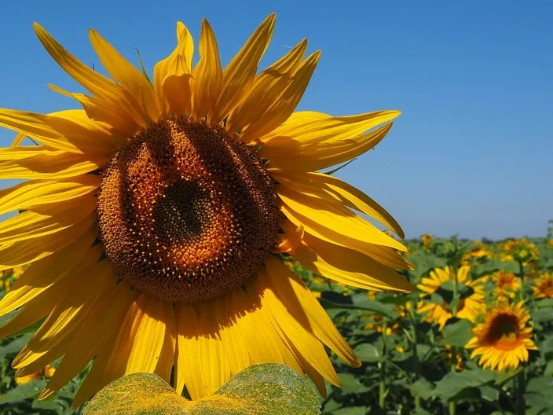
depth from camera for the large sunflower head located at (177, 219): 60.3 cm
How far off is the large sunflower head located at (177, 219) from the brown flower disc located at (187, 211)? 0.9 cm
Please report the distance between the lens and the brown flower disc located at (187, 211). 60.2 cm
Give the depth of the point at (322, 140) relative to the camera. 55.5 cm
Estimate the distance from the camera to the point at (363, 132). 54.9 cm
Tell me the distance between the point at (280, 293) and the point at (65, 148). 16.5 cm
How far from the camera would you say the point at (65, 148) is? 56.0 cm
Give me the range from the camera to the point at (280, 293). 58.4 cm
